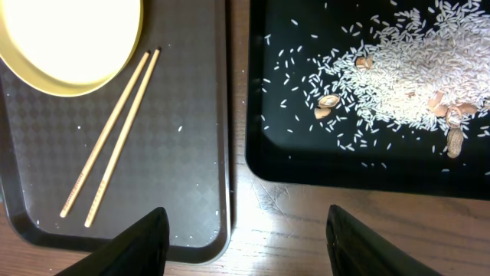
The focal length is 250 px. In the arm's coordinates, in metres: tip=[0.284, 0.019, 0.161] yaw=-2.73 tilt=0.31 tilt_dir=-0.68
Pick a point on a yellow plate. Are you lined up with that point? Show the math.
Yellow plate: at (69, 38)
Where the gripper would land: (268, 145)
Gap right in the picture: about -0.221 m
Gap up in the picture: about 0.115 m
Picture right, in the arm's axes = (cos(yaw), sin(yaw)) = (cos(-2.73), sin(-2.73)) = (-0.916, -0.400)
Picture up, in the arm's axes = (-sin(yaw), cos(yaw)) = (0.400, -0.916)
Move = gap right * picture right + gap up * picture up = -0.221 * (-0.916, -0.400) + 0.115 * (0.400, -0.916) = (0.248, -0.017) m
Target = tip + move = (0.284, 0.019) + (0.248, -0.017) = (0.532, 0.002) m
Distance to move = sqrt(0.248^2 + (-0.017)^2) = 0.249 m
Lined up (within 0.02 m)? 0.249 >= 0.02, so no
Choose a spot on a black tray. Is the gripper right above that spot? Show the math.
Black tray: at (298, 157)
Where the gripper would land: (268, 145)
Gap right in the picture: about 0.032 m
Gap up in the picture: about -0.012 m
Picture right, in the arm's axes = (cos(yaw), sin(yaw)) = (cos(-2.73), sin(-2.73)) = (-0.916, -0.400)
Picture up, in the arm's axes = (-sin(yaw), cos(yaw)) = (0.400, -0.916)
Move = gap right * picture right + gap up * picture up = 0.032 * (-0.916, -0.400) + (-0.012) * (0.400, -0.916) = (-0.034, -0.002) m
Target = tip + move = (0.284, 0.019) + (-0.034, -0.002) = (0.250, 0.017) m
Distance to move = sqrt((-0.034)^2 + (-0.002)^2) = 0.034 m
Lined up (within 0.02 m)? 0.034 >= 0.02, so no
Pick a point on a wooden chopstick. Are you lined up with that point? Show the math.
Wooden chopstick: at (112, 118)
Where the gripper would land: (268, 145)
Gap right in the picture: about -0.178 m
Gap up in the picture: about 0.027 m
Picture right, in the arm's axes = (cos(yaw), sin(yaw)) = (cos(-2.73), sin(-2.73)) = (-0.916, -0.400)
Picture up, in the arm's axes = (-sin(yaw), cos(yaw)) = (0.400, -0.916)
Move = gap right * picture right + gap up * picture up = -0.178 * (-0.916, -0.400) + 0.027 * (0.400, -0.916) = (0.174, 0.046) m
Target = tip + move = (0.284, 0.019) + (0.174, 0.046) = (0.458, 0.065) m
Distance to move = sqrt(0.174^2 + 0.046^2) = 0.180 m
Lined up (within 0.02 m)? 0.180 >= 0.02, so no
